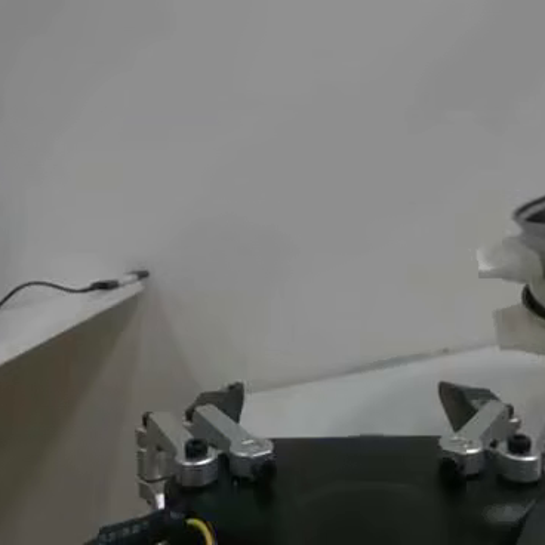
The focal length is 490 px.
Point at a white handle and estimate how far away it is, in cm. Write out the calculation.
Location: (508, 261)
Endpoints: (477, 259), (539, 259)
Span in the image = 539 - 477 = 62 px
Real span ≈ 4.7 cm
Depth = focal length × real span / span in the image = 490 × 4.7 / 62 = 37.1 cm
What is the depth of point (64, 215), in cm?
72.9
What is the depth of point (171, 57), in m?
0.670
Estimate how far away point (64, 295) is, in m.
0.698
